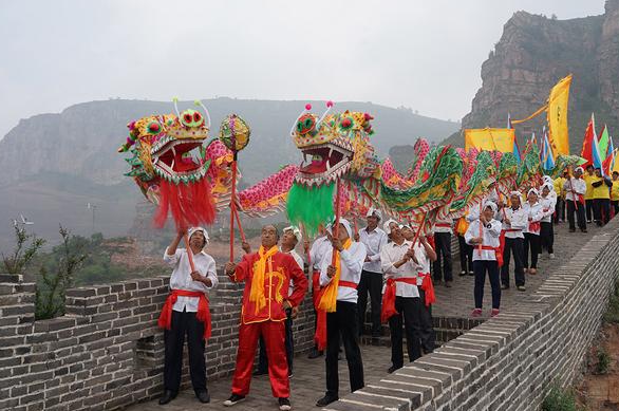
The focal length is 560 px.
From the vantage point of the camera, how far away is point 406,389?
3267 millimetres

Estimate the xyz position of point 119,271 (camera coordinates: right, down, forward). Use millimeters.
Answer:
(-10430, 3601, 31164)

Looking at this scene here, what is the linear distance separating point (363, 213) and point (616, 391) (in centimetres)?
448

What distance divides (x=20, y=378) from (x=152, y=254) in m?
48.2

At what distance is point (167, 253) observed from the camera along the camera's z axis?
536cm

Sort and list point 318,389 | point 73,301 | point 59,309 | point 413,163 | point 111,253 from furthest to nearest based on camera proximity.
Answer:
point 111,253
point 413,163
point 59,309
point 318,389
point 73,301

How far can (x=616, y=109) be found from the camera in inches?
2418

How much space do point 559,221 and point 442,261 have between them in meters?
7.81

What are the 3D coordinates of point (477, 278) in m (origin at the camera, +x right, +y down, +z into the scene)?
(2.31, 1.00, 7.73)

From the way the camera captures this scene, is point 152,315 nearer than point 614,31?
Yes

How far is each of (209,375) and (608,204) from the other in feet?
42.5

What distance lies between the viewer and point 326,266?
5.14 m

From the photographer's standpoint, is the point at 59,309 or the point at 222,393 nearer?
the point at 222,393

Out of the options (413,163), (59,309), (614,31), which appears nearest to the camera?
(59,309)

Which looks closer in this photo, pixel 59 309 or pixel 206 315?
pixel 206 315

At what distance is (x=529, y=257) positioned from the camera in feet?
39.3

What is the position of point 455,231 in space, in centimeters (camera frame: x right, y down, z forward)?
(296, 53, 1141)

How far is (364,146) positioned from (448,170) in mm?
1338

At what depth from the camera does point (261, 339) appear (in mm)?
6329

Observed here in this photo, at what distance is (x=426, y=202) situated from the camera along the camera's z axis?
20.9 ft

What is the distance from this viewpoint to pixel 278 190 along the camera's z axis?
7.36 meters

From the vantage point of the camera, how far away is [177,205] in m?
5.07

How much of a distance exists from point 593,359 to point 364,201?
16.9 feet
